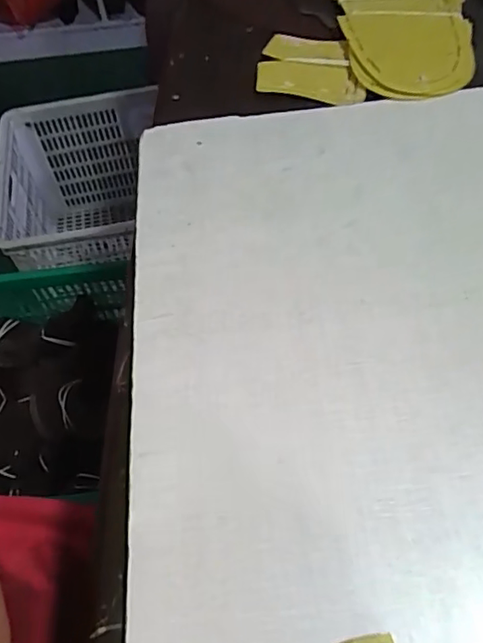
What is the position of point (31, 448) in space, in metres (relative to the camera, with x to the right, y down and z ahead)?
(-0.328, 0.198, 0.833)

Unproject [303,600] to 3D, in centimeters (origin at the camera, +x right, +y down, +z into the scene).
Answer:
(2.5, 11.4, 21.8)

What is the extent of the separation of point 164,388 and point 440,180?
222mm

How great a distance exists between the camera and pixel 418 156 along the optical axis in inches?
14.35

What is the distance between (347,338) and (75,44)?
6.844 feet

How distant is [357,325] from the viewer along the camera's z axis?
11.56 inches

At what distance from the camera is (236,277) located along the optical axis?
0.319 metres

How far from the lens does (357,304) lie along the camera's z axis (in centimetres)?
30.0

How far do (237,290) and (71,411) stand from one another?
0.618m

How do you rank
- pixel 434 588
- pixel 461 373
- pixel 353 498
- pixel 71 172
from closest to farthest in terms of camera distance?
1. pixel 434 588
2. pixel 353 498
3. pixel 461 373
4. pixel 71 172

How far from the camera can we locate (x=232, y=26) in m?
0.498

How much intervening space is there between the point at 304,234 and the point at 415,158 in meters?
0.098

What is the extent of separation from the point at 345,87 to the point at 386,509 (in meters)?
0.318

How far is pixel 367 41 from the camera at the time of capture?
439 millimetres

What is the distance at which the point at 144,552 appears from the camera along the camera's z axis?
23.0 centimetres

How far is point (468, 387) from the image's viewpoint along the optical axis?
0.269m

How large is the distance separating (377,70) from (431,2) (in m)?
0.125

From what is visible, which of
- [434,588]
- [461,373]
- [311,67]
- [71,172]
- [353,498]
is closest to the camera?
[434,588]

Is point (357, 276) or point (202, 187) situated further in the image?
point (202, 187)

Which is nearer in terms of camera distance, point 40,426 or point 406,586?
point 406,586

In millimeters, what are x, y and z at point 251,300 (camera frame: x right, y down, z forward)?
(6, -12, 308)

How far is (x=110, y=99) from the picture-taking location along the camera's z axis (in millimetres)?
1230
